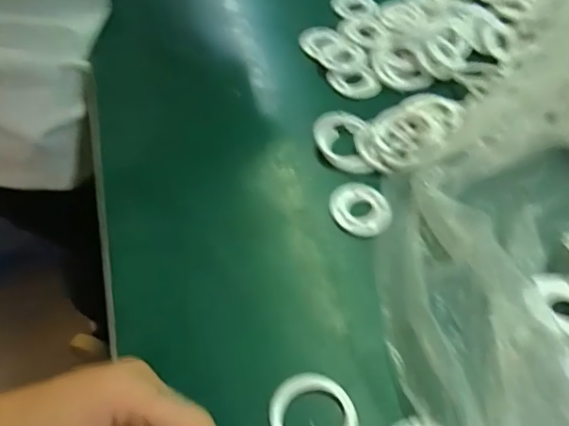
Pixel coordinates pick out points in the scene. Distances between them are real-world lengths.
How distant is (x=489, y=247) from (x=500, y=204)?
88 mm

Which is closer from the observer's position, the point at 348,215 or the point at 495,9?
the point at 348,215

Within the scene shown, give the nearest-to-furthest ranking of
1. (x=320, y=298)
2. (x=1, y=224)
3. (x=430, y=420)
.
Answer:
(x=430, y=420)
(x=320, y=298)
(x=1, y=224)

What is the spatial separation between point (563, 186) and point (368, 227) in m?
0.166

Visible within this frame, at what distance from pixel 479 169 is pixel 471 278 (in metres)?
0.119

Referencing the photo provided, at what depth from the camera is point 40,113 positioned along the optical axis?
0.529 metres

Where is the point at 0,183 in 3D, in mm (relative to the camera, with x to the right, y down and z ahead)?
(-287, -30, 580)

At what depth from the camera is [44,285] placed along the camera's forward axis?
123.4 cm

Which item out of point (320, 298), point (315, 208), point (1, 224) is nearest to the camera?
point (320, 298)

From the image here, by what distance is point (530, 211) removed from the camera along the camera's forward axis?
45.1cm

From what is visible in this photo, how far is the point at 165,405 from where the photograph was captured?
270mm

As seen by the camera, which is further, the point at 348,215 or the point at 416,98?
the point at 416,98

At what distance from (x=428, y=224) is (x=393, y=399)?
0.425ft

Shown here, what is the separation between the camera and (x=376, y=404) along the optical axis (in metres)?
0.364

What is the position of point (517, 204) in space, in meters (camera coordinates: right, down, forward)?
(0.186, -0.007, 0.458)

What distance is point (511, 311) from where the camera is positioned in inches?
13.97

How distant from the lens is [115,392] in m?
0.268

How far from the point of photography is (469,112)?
1.583ft

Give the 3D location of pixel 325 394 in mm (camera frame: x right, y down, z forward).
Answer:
(25, 113, 356)

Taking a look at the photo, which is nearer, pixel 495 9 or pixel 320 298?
pixel 320 298

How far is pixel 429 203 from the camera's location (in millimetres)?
419

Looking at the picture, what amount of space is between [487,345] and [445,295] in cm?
4.0

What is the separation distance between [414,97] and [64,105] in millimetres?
325
